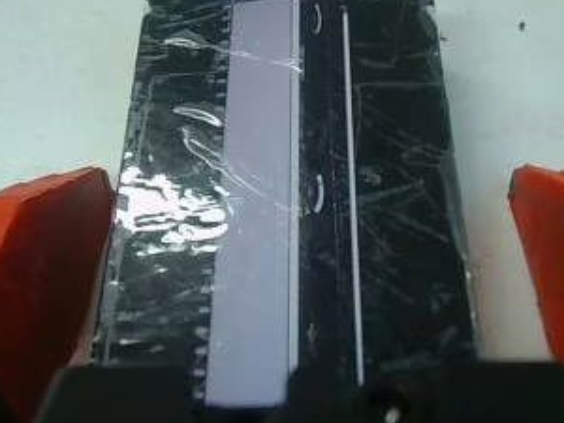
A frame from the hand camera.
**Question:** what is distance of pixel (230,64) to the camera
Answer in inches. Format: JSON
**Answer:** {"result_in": 4.3}

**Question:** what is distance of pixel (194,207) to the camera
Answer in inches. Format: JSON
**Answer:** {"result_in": 3.8}

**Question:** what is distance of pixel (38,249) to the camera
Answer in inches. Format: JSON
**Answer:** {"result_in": 3.6}

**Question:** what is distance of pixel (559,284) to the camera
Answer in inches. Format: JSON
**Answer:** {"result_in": 3.7}

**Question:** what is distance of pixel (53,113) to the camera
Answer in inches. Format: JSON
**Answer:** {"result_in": 5.4}

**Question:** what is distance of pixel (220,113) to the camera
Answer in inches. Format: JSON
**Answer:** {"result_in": 4.1}

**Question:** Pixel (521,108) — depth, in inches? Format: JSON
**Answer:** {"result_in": 5.1}

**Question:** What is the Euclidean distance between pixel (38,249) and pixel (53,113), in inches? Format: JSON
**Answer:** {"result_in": 2.2}

